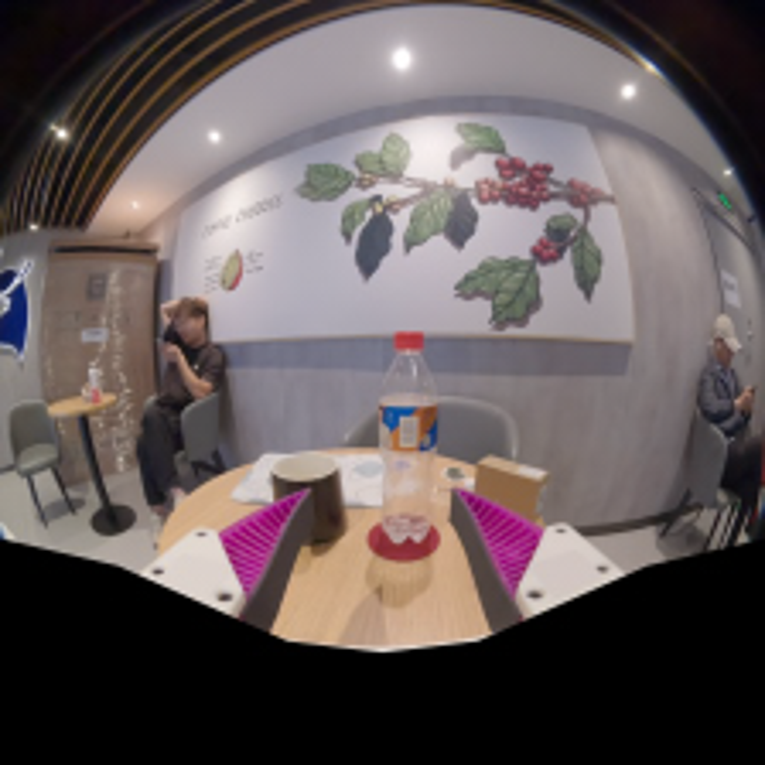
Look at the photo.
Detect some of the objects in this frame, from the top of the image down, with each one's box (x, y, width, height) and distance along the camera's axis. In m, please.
- coffee plant wall poster: [201, 116, 431, 226], 1.087 m
- clear plastic bottle: [379, 331, 58, 212], 0.281 m
- gray chair: [174, 393, 51, 85], 1.462 m
- gray chair: [342, 396, 177, 68], 1.103 m
- dark mug: [270, 451, 78, 92], 0.347 m
- brown cardboard box: [475, 454, 75, 72], 0.353 m
- white paper: [232, 454, 150, 55], 0.536 m
- small round table: [157, 458, 331, 191], 0.246 m
- red round coaster: [369, 523, 72, 37], 0.327 m

